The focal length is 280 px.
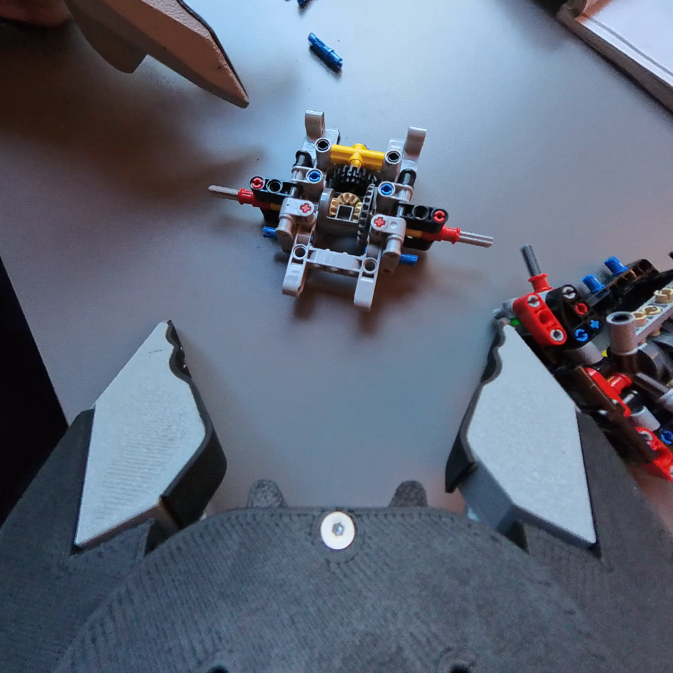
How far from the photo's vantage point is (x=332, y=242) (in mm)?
145

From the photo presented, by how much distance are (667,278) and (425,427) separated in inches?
4.98

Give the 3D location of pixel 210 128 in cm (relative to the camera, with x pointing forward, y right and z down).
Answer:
(15.5, -6.9, -11.4)

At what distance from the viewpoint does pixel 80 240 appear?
145 mm

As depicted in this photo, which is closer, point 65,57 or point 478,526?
point 478,526

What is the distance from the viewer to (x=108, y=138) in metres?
0.15

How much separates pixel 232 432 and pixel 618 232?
220 mm

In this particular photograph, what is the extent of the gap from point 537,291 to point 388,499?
11.5 cm

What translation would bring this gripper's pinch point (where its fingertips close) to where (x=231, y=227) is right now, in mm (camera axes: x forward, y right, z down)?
(-6, -54, -43)

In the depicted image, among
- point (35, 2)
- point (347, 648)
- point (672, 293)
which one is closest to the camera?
point (347, 648)

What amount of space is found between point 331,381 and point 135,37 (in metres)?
0.16

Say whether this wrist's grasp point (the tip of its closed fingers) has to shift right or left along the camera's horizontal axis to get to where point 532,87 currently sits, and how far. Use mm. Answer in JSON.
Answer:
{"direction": "right", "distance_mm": 111}

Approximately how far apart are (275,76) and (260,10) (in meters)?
0.05

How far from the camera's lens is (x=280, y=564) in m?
0.05

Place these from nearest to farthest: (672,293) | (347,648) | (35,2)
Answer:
(347,648) < (672,293) < (35,2)

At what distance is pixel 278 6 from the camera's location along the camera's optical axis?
0.545 ft

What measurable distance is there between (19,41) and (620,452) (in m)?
0.36

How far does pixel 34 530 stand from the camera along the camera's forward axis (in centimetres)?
5.3

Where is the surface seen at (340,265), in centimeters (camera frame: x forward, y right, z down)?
(12.5, 0.2, -3.2)

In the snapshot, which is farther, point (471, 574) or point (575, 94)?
point (575, 94)

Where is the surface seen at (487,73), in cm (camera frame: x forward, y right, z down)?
(16.1, 8.6, -15.0)

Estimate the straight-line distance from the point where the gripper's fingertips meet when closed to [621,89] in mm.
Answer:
205

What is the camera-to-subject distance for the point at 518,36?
6.47 inches

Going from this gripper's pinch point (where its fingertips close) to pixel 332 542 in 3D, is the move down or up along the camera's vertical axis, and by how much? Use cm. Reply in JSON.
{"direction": "down", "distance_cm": 5.1}

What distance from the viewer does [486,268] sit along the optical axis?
0.475 feet

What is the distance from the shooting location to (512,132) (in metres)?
0.16

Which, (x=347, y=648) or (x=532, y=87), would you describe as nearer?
(x=347, y=648)
